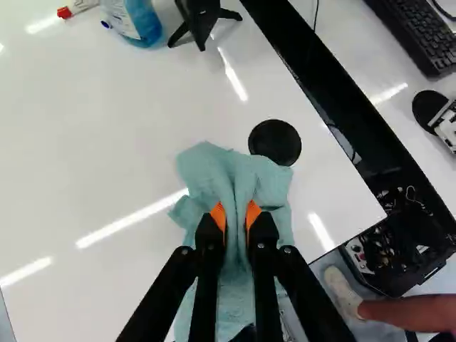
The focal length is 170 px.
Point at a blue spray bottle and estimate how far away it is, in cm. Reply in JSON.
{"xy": [133, 18], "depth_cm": 27.2}
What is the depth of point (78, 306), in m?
0.24
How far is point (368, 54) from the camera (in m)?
0.31
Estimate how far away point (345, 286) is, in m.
0.89
